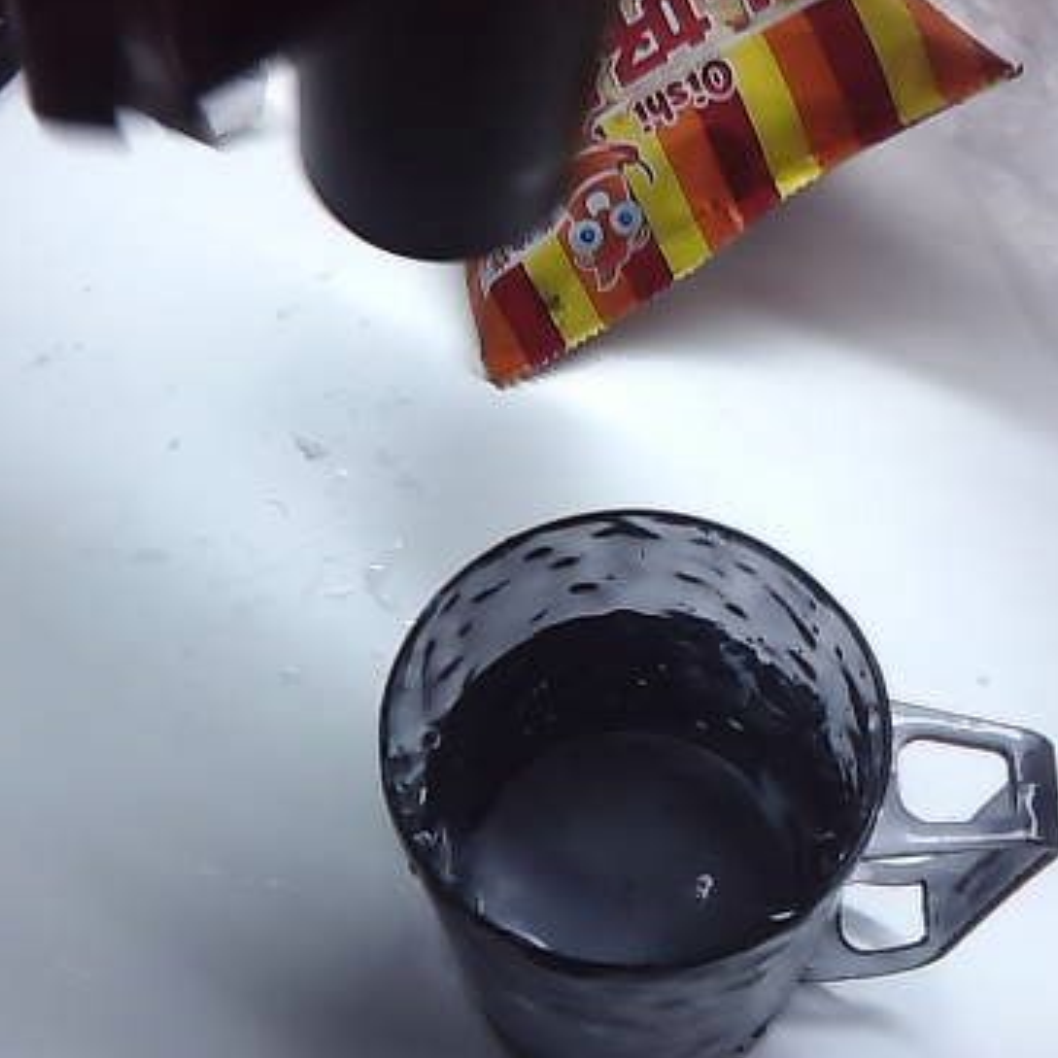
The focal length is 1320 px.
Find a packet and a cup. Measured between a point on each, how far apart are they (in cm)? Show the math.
Packet: pixel (767, 59), depth: about 32.8 cm
Cup: pixel (645, 730), depth: about 27.8 cm
Offset in the image plane: about 16.5 cm
Depth offset = 32.8 - 27.8 = 5.0 cm
Total distance = sqrt(offset in the image plane^2 + depth offset^2) = sqrt(16.5^2 + 5.0^2) = 17.2 cm
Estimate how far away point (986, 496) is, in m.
0.325
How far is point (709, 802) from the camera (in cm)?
28.3
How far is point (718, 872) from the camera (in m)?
0.277
